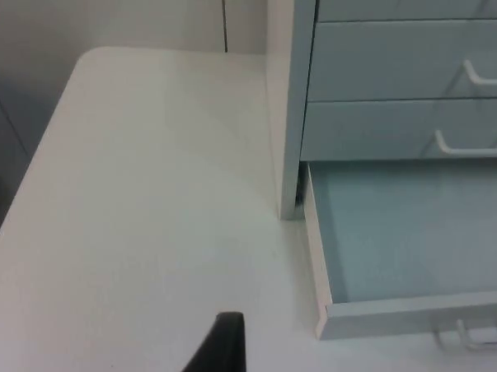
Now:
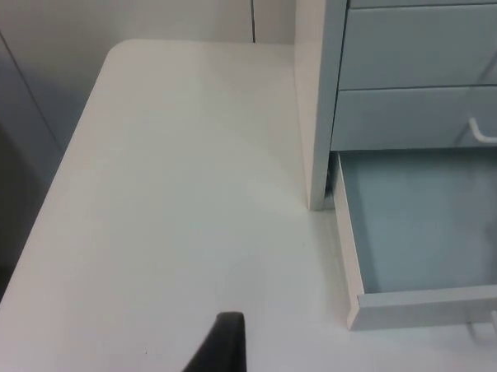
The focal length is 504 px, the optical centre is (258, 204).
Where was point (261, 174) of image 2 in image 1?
[232, 183]
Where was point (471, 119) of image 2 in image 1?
[437, 132]
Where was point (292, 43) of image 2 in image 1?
[263, 53]
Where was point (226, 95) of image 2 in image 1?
[197, 104]
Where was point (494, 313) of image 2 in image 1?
[459, 321]
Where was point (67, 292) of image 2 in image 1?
[31, 304]
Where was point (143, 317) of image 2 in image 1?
[109, 328]
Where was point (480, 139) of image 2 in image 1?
[445, 151]
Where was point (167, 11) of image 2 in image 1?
[139, 19]
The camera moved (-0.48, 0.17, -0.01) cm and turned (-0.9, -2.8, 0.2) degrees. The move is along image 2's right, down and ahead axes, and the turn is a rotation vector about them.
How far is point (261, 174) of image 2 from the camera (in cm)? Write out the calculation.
Match in image 1: (232, 183)
Lens distortion: small
Corrected for the turn = (232, 183) rotated by (0.9, 2.8, -0.2) degrees = (257, 175)
Parallax in x = 257 - 261 = -4 px, too small to triangulate
Estimated depth: about 60.0 cm
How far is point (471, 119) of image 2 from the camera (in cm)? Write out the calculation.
Match in image 1: (437, 132)
Lens distortion: small
Corrected for the turn = (437, 132) rotated by (0.9, 2.8, -0.2) degrees = (465, 122)
Parallax in x = 465 - 471 = -6 px, too small to triangulate
Estimated depth: about 45.6 cm
